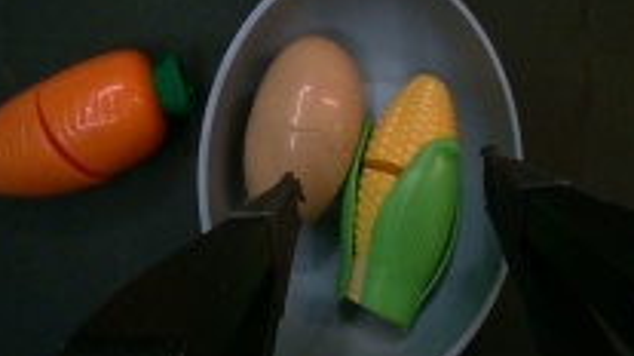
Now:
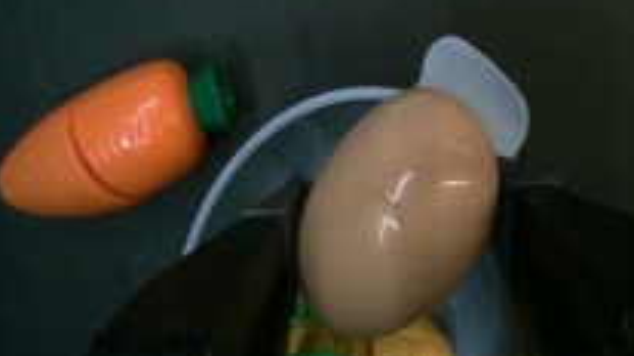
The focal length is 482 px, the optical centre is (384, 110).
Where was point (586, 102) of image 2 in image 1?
[514, 104]
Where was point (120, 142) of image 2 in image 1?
[87, 121]
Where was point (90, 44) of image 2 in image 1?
[56, 44]
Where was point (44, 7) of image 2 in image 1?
[12, 8]
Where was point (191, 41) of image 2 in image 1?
[153, 42]
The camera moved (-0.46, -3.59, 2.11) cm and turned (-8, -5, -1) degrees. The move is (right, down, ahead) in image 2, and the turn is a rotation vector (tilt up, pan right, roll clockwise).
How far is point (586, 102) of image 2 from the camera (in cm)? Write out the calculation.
Match in image 1: (514, 104)
Lens distortion: small
Without the rotation = (514, 104) rotated by (8, 5, 1) degrees = (563, 38)
Disparity in y = 38 - 102 = -64 px
Pixels from centre = 38 - 110 = -72 px
Depth = (focal length * move down - pixels from centre * move ahead) / disparity = (482 * (-3.59) - (-72) * 2.11) / (-64) = (-1730.38 - (-151.92)) / (-64) = -1578.46 / (-64) = 24.7 cm
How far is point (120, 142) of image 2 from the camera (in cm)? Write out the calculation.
Match in image 1: (87, 121)
Lens distortion: small, but non-square pixels can throw off triangulation
Depth by eye ≈ 17.6 cm
